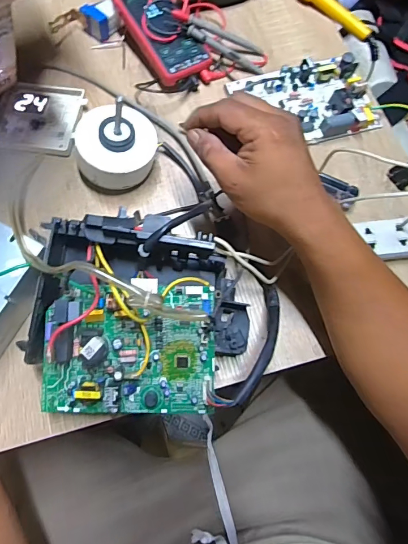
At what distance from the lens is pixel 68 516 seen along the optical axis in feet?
1.576

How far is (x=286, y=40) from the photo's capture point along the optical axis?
52.7 cm

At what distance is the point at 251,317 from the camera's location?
42.8cm

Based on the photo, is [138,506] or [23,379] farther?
[138,506]

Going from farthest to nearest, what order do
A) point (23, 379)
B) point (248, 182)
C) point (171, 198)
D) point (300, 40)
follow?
point (300, 40), point (171, 198), point (23, 379), point (248, 182)

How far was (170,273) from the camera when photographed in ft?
1.348

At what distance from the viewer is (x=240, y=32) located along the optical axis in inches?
20.79

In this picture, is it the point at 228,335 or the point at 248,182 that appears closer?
the point at 248,182

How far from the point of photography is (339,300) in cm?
36.2

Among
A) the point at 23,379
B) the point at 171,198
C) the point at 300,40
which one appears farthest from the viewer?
the point at 300,40

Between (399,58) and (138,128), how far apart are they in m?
0.814

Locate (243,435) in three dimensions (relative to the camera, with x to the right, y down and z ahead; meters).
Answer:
(0.049, 0.209, 0.532)

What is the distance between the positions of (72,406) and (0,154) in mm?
311

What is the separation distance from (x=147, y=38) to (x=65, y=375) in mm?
410

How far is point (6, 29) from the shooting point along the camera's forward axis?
37.7cm

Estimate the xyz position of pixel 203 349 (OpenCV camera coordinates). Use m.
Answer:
(-0.002, 0.070, 0.369)

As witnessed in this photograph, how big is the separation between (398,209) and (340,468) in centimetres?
31.5

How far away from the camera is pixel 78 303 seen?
1.140 feet

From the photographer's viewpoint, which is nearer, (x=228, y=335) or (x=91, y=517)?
(x=228, y=335)

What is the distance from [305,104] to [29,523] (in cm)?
63.5

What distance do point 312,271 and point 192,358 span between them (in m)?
0.137

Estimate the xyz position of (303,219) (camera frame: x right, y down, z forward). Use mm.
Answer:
(81, -45, 325)

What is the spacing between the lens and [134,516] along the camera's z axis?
491mm
